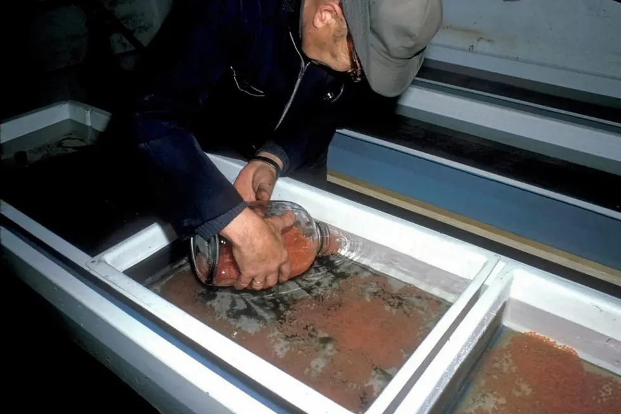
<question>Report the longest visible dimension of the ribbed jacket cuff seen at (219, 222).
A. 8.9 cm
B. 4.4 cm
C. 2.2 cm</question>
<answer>A</answer>
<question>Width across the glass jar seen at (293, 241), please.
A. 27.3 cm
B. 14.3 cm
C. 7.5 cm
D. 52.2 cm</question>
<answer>B</answer>
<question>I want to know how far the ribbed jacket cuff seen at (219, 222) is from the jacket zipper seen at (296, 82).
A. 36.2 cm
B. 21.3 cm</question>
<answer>A</answer>
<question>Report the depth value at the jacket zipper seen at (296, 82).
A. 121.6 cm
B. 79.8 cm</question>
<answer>A</answer>
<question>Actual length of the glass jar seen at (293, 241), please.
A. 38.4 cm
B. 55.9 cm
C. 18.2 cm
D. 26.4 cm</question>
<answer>D</answer>
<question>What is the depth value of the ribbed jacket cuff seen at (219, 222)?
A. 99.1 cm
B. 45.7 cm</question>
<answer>A</answer>
